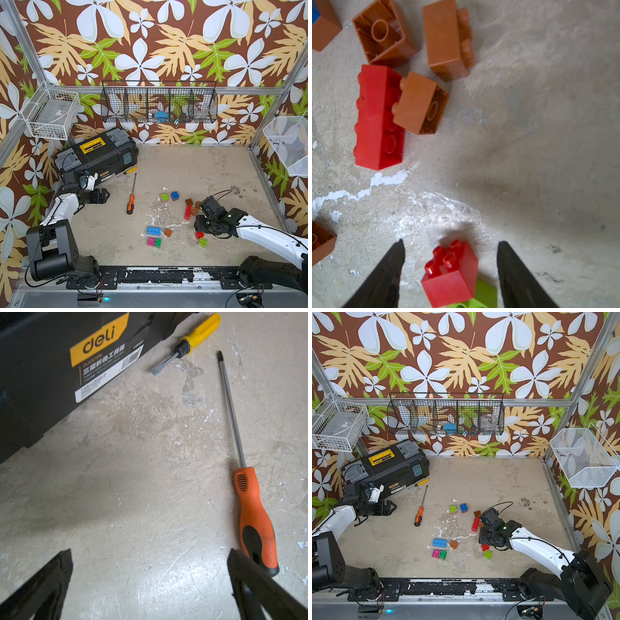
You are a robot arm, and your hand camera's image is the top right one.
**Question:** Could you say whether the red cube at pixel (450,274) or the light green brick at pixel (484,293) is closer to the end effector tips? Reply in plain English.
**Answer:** Between the red cube at pixel (450,274) and the light green brick at pixel (484,293), my fingertips are closest to the red cube.

